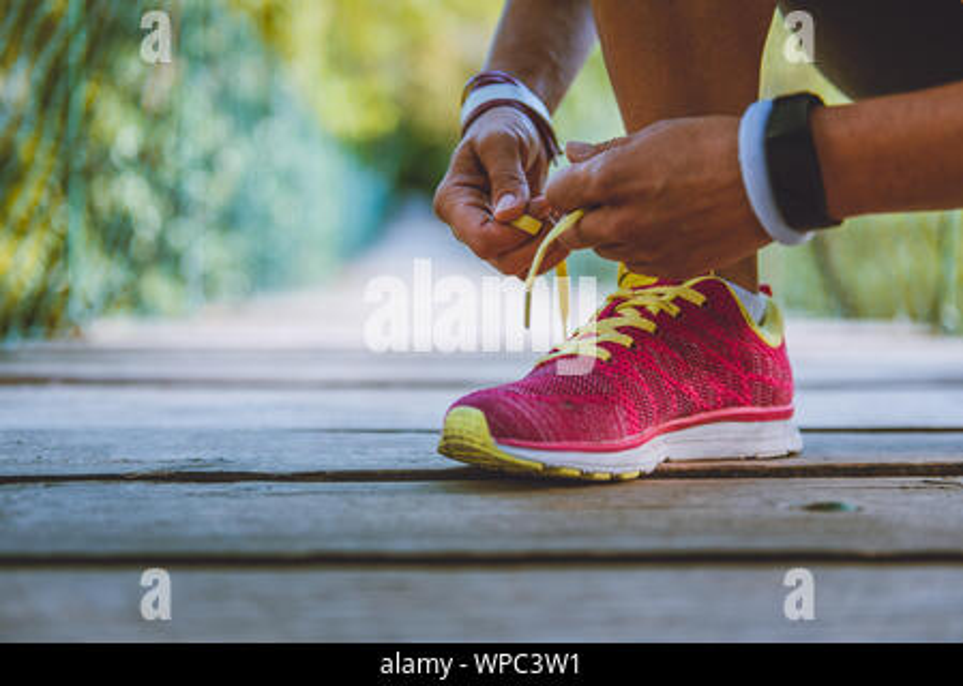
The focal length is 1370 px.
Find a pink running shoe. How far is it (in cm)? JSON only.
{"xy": [640, 389], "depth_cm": 99.6}
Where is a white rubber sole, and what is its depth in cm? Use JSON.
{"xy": [614, 464], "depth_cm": 96.2}
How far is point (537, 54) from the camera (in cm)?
122.7
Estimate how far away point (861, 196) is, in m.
0.83
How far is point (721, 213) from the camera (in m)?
0.85
